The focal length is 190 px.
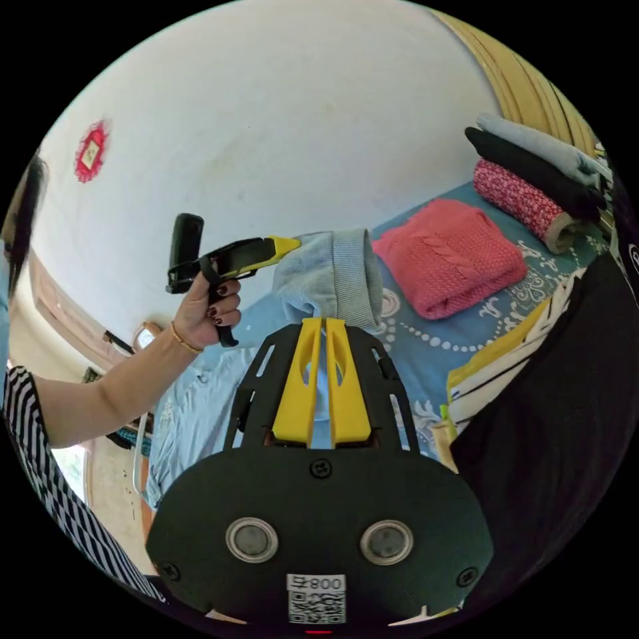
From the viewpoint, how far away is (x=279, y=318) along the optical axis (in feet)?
2.41
